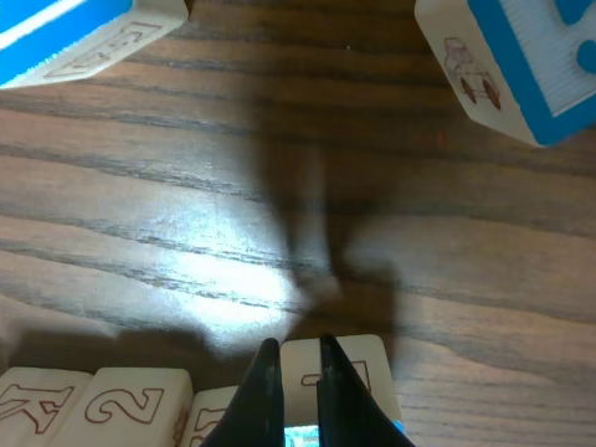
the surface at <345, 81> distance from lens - 4 in.
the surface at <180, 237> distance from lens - 4 in.
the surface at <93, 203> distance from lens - 4 in.
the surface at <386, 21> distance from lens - 3 in.
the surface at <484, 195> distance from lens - 4 in.
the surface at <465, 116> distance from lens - 4 in.
